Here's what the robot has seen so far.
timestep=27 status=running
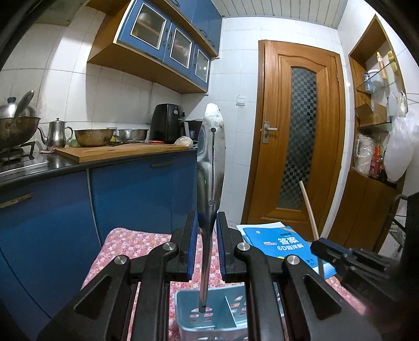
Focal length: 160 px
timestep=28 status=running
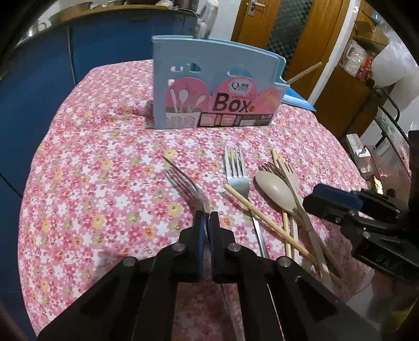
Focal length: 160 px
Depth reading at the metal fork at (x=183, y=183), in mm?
approximately 150mm
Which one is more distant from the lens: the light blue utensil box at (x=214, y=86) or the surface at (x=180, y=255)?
the light blue utensil box at (x=214, y=86)
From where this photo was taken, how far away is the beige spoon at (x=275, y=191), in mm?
approximately 151mm
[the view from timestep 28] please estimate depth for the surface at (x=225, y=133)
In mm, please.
approximately 203mm
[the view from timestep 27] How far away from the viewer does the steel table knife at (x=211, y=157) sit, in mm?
approximately 118mm
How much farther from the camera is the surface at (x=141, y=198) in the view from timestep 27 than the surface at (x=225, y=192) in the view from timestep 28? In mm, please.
490mm
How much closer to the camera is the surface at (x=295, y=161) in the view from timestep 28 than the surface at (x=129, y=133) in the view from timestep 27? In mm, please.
658mm
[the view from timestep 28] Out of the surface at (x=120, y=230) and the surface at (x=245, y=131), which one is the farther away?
the surface at (x=245, y=131)
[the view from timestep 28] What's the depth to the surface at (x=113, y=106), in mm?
approximately 202mm
